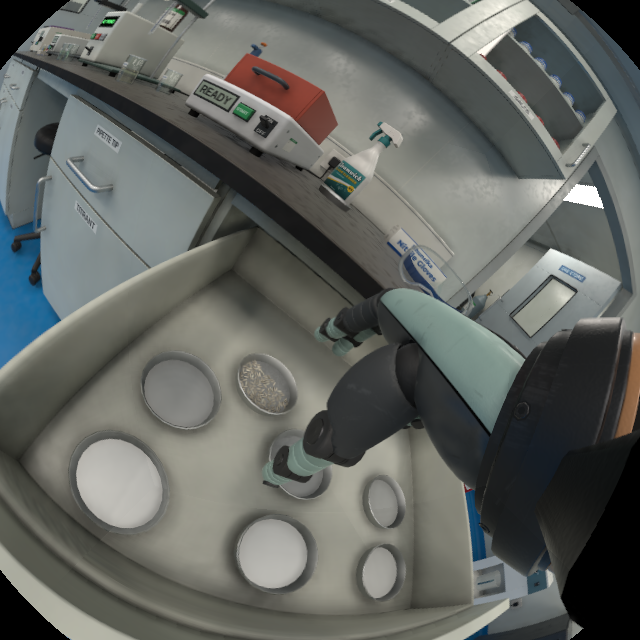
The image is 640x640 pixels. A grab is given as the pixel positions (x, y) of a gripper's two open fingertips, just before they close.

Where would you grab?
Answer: [[201, 404], [225, 417]]

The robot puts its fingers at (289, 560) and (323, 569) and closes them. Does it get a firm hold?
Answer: Yes

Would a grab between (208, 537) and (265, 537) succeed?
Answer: Yes

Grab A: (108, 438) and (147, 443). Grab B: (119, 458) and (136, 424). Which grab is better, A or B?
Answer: B

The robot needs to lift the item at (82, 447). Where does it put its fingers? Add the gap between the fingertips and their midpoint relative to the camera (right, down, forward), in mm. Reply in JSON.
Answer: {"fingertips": [[145, 474], [172, 464]], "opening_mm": 28, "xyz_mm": [-141, 131, 153]}

